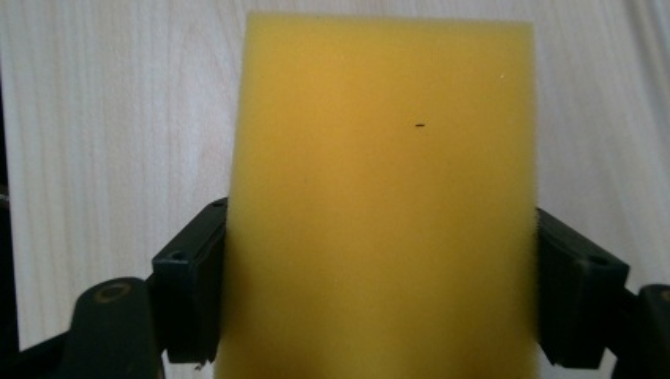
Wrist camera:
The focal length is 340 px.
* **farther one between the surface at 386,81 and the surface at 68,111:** surface at 68,111
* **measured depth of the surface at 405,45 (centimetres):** 6.8
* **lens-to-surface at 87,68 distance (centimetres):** 12.2
